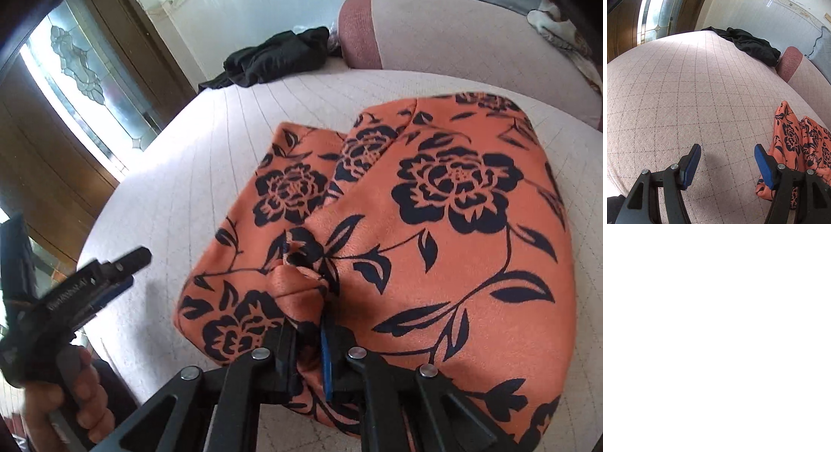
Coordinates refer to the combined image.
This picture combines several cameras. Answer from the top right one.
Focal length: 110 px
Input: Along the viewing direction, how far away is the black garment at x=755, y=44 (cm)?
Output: 42.1 centimetres.
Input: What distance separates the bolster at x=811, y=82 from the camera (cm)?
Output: 42.2 centimetres.
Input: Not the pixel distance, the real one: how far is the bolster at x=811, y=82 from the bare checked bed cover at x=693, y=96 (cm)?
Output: 64.7 centimetres.
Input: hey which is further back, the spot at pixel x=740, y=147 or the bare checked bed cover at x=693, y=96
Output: The bare checked bed cover at x=693, y=96.
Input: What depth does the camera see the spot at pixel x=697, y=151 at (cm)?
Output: 10.5 centimetres.
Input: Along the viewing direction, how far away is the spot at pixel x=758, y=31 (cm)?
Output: 66.0 centimetres.
